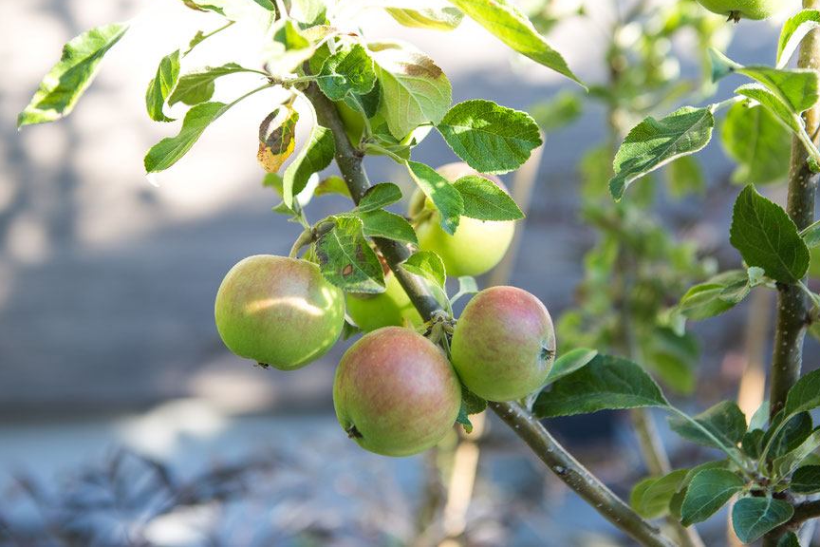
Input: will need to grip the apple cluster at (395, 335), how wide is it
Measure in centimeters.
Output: About 16.4 centimeters.
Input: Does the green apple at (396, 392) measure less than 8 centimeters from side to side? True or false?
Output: True.
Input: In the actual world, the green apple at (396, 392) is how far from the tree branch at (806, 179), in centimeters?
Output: About 24.8 centimeters.
